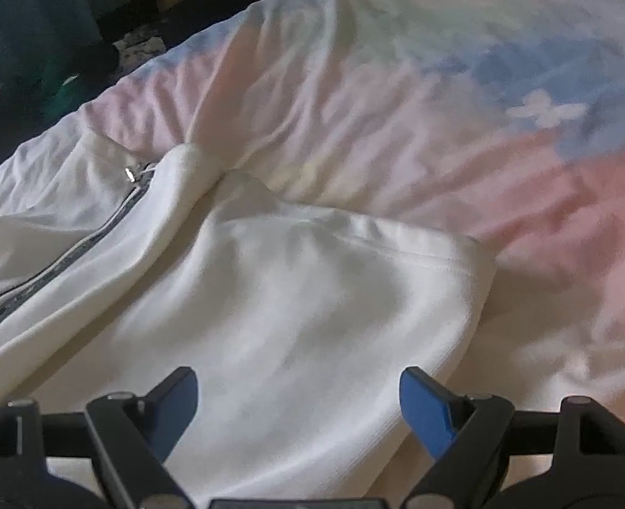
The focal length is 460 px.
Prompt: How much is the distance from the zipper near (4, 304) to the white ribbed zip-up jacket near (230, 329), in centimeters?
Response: Estimated: 21.7 cm.

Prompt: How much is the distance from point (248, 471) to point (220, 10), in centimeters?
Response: Estimated: 106.7 cm.

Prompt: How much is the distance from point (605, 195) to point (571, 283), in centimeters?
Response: Estimated: 8.6 cm.

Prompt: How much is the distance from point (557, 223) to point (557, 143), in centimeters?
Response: Estimated: 8.9 cm.

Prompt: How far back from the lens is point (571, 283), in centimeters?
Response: Close to 22.7 cm.

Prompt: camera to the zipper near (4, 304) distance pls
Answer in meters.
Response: Somewhere near 0.308 m.

